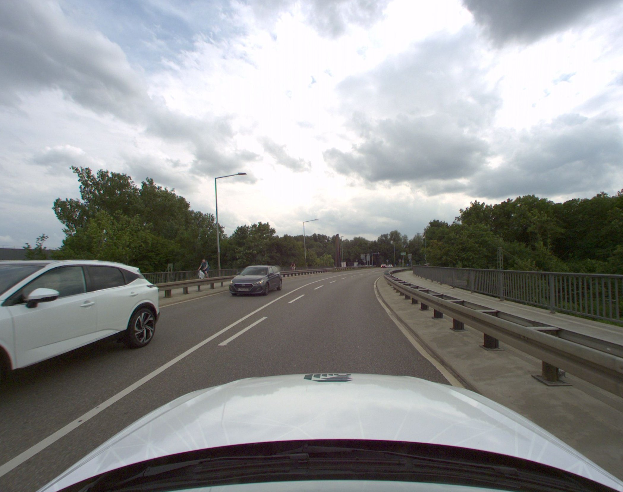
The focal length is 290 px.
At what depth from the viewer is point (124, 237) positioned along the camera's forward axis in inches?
1741

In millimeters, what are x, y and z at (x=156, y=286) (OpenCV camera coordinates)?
(-3136, 833, 5951)

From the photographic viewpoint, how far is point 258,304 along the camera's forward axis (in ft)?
34.9

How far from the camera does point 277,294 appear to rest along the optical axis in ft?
45.0

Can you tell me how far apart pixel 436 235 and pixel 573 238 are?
34.2 metres

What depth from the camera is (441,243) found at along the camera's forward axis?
175 ft

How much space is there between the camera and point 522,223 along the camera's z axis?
65.2 meters

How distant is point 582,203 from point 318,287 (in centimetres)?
7567

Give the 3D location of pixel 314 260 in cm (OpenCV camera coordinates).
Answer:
(63, 319, 6151)

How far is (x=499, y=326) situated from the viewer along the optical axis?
147 inches

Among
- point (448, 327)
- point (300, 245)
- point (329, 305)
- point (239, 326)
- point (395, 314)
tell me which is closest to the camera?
point (448, 327)

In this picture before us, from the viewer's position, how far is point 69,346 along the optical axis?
3.91 meters

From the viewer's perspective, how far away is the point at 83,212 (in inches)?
2603

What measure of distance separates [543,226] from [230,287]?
74721 mm

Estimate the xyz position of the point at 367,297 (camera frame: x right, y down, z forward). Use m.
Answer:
(2.48, 2.29, 12.53)

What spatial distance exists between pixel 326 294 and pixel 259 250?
3399cm

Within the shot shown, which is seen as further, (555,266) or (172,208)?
(172,208)

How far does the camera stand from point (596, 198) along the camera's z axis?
6012 centimetres

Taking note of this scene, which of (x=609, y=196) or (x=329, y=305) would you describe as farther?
(x=609, y=196)

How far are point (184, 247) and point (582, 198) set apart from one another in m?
87.7

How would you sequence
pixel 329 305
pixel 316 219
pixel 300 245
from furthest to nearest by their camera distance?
1. pixel 300 245
2. pixel 316 219
3. pixel 329 305

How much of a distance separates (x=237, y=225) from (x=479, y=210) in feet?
192

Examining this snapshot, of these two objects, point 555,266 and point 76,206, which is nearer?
point 555,266
